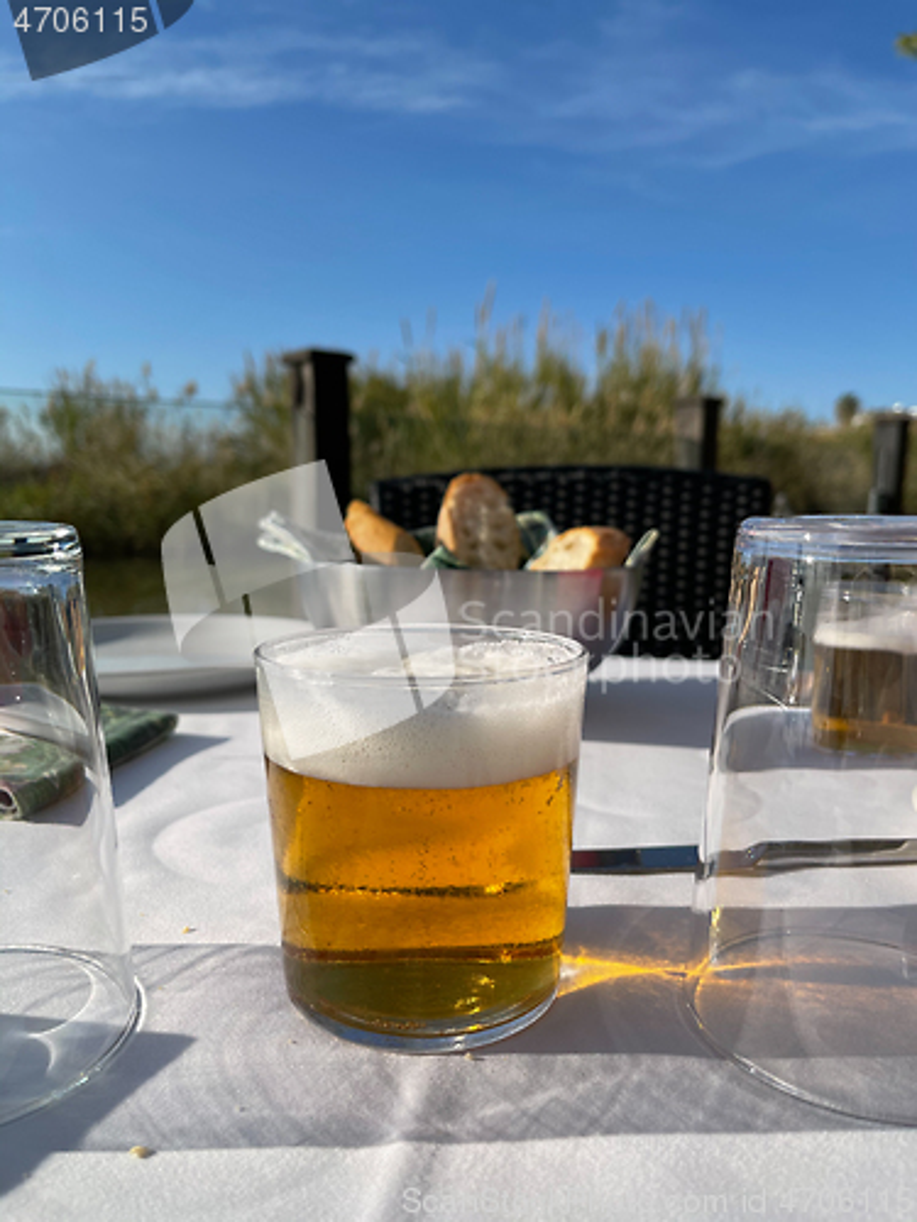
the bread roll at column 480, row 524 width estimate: 5.7 cm
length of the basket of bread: 16.8 cm
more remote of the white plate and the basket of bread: the white plate
